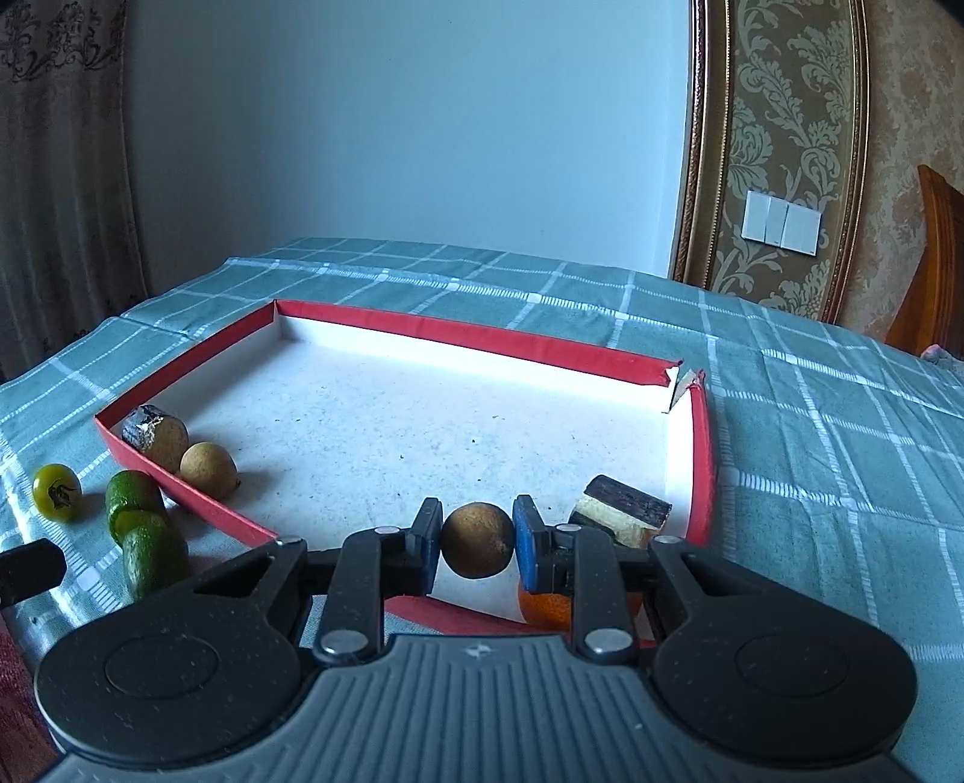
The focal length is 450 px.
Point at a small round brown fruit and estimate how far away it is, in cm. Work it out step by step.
Location: (476, 542)
Endpoints: (477, 502), (477, 578)
Apparent size = 578 - 502 = 76 px
Actual size ≈ 2.1 cm
Depth = focal length * actual size / apparent size = 450 * 2.1 / 76 = 12.4 cm
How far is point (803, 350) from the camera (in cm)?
38.0
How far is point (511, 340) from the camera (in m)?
0.291
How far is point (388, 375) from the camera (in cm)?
30.0
